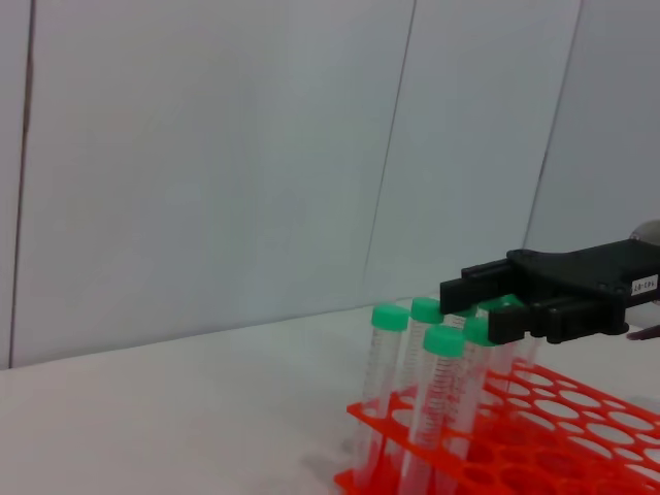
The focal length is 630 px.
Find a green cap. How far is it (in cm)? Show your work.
Location: (388, 317)
Edges: (372, 314), (408, 320)
Size in the image = sqrt((408 - 372)^2 + (320 - 314)^2) = 36 px
True size ≈ 2.0 cm
Distance from the camera = focal length * true size / size in the image = 630 * 2.0 / 36 = 35.0 cm
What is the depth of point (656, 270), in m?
0.36
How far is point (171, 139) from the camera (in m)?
0.51
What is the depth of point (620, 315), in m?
0.33
